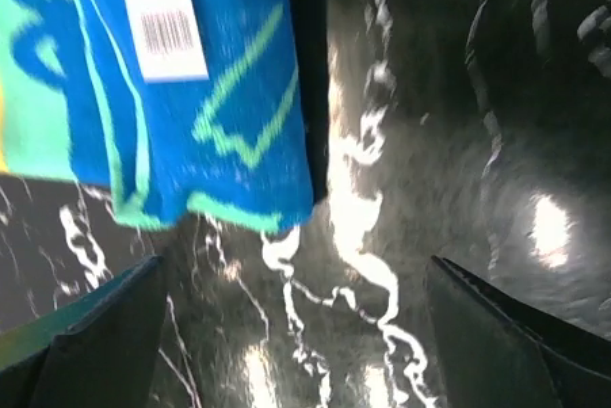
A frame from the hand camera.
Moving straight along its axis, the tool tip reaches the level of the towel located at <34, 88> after 13.0 centimetres.
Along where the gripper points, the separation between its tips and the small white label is 7.8 centimetres.
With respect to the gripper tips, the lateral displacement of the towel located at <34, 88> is 13.0 centimetres to the left.
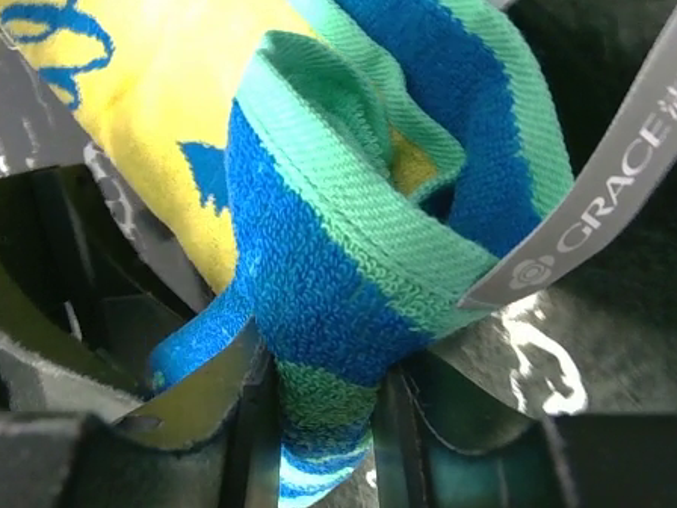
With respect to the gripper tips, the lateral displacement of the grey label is 5.2 centimetres to the right.
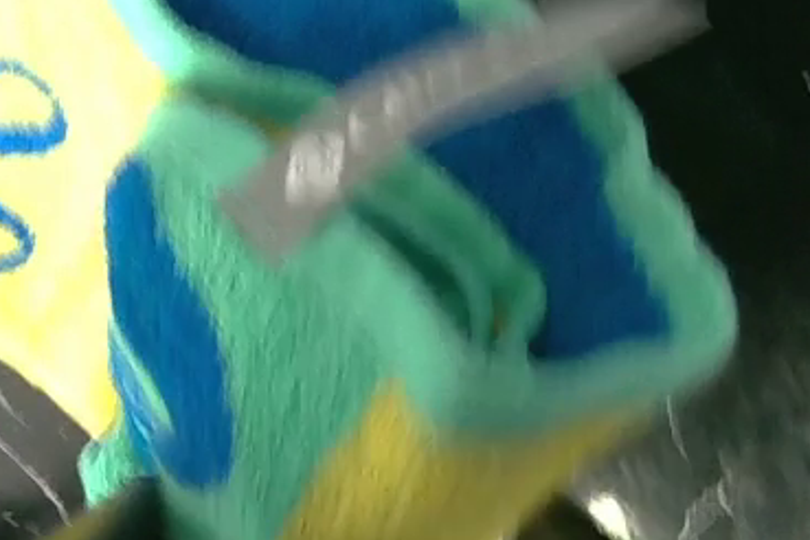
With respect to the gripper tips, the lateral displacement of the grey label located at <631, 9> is 3.9 centimetres to the right.
